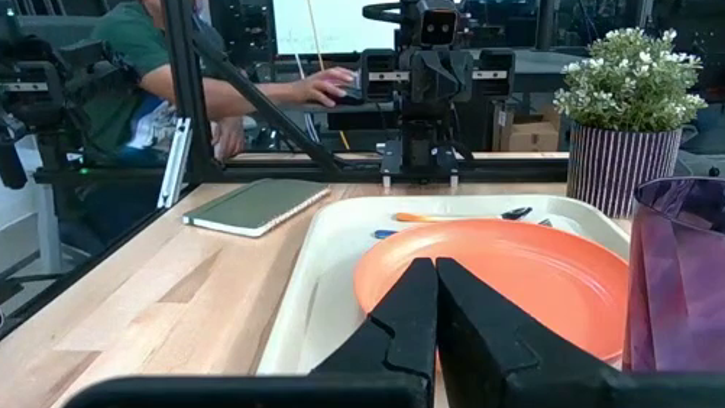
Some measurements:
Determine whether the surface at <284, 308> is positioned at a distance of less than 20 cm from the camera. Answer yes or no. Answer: no
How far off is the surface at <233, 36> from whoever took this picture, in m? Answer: I'd say 3.480 m.
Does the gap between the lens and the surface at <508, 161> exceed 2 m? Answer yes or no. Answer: no
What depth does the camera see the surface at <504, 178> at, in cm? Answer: 73.6 cm, roughly.
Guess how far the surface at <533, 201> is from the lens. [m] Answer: Approximately 0.622 m.
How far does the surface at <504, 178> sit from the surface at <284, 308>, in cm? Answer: 45.6 cm or so.
